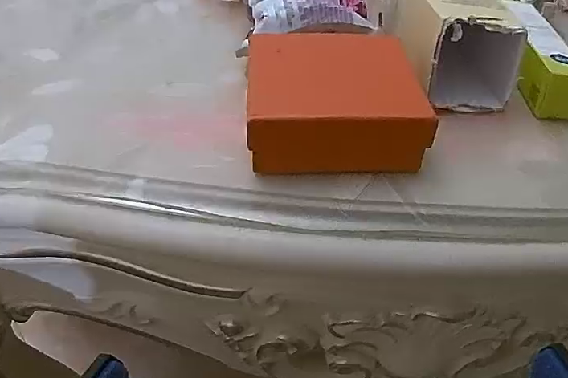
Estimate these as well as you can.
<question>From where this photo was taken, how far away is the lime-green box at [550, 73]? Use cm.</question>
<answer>Roughly 21.9 cm.</answer>
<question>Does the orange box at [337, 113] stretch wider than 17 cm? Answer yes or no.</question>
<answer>No</answer>
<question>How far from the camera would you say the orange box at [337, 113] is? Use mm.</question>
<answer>Depth: 176 mm.</answer>
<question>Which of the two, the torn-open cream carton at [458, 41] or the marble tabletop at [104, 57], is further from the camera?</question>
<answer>The marble tabletop is more distant.</answer>
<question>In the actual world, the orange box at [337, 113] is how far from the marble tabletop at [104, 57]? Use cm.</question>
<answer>Roughly 16.1 cm in a straight line.</answer>
